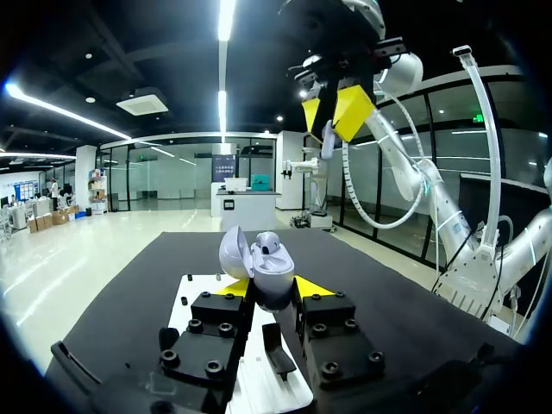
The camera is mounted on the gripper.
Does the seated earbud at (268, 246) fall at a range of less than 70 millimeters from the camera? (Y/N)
N
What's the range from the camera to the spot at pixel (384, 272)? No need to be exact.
374 millimeters
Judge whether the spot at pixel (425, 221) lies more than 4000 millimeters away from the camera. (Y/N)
N
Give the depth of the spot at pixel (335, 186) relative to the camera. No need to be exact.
3628 millimeters
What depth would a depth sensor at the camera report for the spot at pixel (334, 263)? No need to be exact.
442 millimeters
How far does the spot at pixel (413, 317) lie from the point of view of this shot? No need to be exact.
198 millimeters
